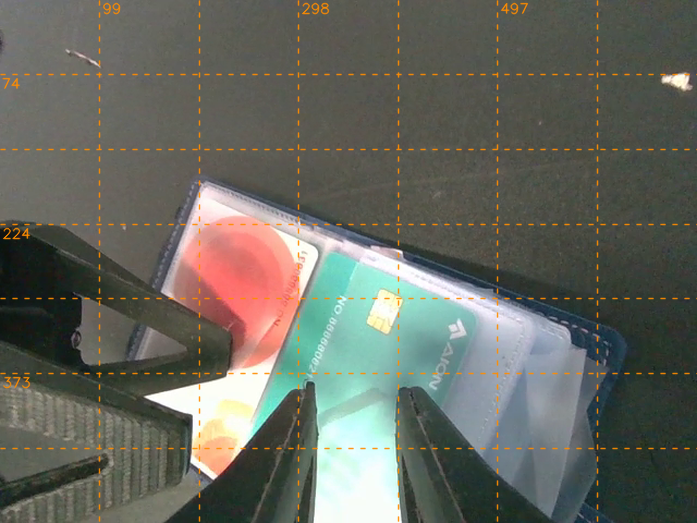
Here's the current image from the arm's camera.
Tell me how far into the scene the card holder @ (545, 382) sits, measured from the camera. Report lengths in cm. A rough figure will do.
About 10 centimeters from the camera.
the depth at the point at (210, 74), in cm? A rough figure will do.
The camera is 19 centimeters from the point at (210, 74).
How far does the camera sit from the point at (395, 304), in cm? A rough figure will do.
About 12 centimeters.
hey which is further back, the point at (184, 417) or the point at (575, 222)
It's the point at (575, 222).
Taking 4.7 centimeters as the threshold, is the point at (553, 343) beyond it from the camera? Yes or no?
Yes.
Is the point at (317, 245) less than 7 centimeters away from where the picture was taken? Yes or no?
No.
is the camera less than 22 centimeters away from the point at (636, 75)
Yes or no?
Yes.
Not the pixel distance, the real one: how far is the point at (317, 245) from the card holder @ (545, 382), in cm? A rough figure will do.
About 8 centimeters.
